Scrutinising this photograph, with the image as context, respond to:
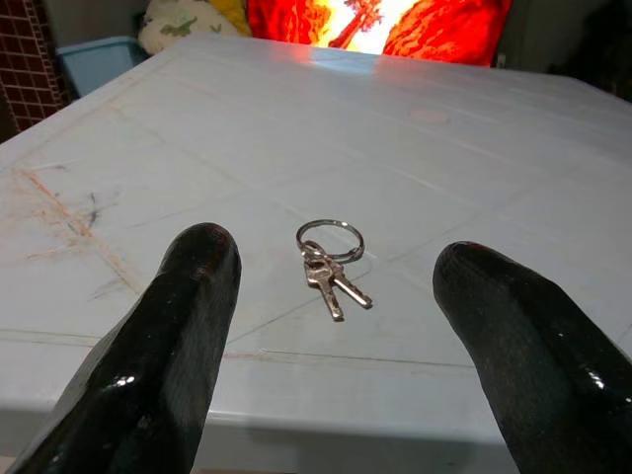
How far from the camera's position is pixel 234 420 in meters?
0.151

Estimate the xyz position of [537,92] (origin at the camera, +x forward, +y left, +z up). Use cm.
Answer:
(74.4, -40.6, 27.2)

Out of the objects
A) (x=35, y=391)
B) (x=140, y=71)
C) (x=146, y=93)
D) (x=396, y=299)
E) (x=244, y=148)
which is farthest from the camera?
(x=140, y=71)

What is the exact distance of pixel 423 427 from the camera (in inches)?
6.12

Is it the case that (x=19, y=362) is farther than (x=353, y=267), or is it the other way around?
(x=353, y=267)

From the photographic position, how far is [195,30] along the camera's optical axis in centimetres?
125.0

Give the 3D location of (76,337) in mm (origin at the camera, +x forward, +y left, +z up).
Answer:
(173, 107, -44)

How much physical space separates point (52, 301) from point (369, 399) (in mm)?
154

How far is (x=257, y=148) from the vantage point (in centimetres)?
34.9

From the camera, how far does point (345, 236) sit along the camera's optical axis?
25.1cm

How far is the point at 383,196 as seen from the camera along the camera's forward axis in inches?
11.83

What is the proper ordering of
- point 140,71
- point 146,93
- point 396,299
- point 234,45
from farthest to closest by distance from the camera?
point 234,45, point 140,71, point 146,93, point 396,299

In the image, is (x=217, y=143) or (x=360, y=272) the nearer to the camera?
(x=360, y=272)

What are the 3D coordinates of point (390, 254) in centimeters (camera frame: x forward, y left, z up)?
(24.1, -4.2, -1.0)

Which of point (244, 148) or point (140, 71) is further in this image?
point (140, 71)

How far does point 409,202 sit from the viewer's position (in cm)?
29.6

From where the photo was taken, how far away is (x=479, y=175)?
0.348m

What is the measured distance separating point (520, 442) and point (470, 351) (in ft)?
0.074

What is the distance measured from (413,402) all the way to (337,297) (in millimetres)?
64

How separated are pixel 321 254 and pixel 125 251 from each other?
0.361ft

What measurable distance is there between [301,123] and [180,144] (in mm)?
126

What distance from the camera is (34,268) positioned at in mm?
204

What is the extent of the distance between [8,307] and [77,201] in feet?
0.308
